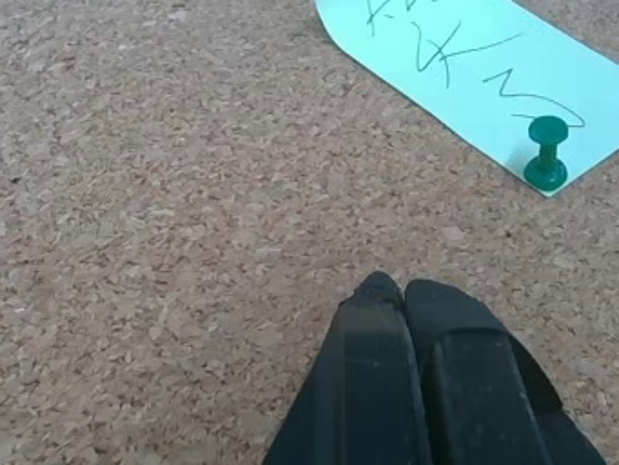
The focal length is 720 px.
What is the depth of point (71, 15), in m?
0.158
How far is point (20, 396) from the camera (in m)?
0.096
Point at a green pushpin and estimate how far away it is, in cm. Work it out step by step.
Position in the image: (549, 155)
Endpoints: (545, 117), (545, 191)
Size in pixels = 191 − 117 = 74 px
True size ≈ 1.4 cm
Depth = focal length × true size / size in pixels = 720 × 1.4 / 74 = 13.6 cm
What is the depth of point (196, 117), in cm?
13.8
